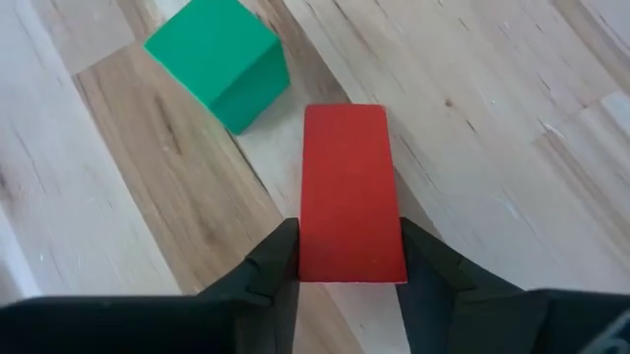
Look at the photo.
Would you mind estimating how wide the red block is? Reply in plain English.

Roughly 2.8 cm.

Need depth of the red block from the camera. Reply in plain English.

Somewhere near 9.2 cm.

